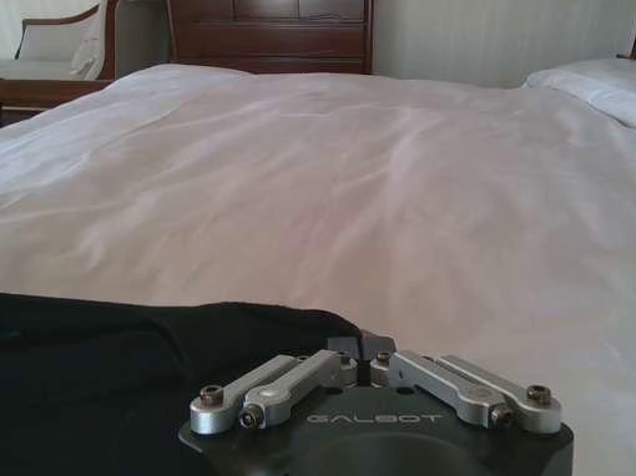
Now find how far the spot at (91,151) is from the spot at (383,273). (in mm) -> 446 millimetres
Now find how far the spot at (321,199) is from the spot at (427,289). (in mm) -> 180 millimetres
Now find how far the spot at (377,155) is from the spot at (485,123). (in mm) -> 229 millimetres
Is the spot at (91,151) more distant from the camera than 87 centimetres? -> No
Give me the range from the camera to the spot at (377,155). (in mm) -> 641 millimetres
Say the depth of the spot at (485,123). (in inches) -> 29.7 inches
